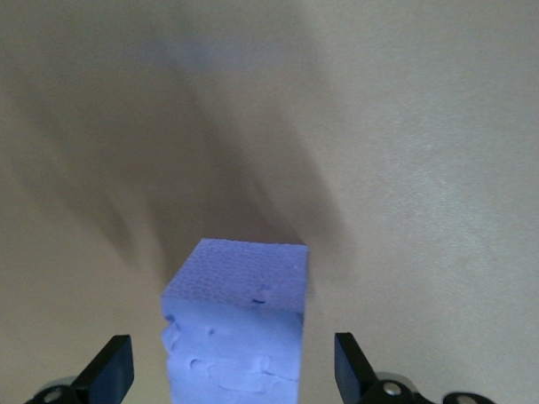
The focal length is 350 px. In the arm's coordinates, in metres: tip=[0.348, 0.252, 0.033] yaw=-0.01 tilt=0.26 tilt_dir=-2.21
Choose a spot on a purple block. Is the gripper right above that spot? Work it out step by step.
Purple block: pixel (237, 333)
Spot straight below the gripper: (234, 339)
Gap right in the picture ≈ 0.007 m
Gap up in the picture ≈ 0.019 m
Picture right, in the arm's axes = (cos(yaw), sin(yaw)) = (cos(-0.01), sin(-0.01)) = (1.000, -0.010)
Picture up, in the arm's axes = (-sin(yaw), cos(yaw)) = (0.010, 1.000)
Move = gap right × picture right + gap up × picture up = 0.007 × (1.000, -0.010) + 0.019 × (0.010, 1.000) = (0.007, 0.019) m
Target = tip + move = (0.348, 0.252) + (0.007, 0.019) = (0.355, 0.271) m
Distance to move = √(0.007² + 0.019²) = 0.02025 m
Lined up (within 0.02 m)? 0.02025 ≥ 0.02, so no
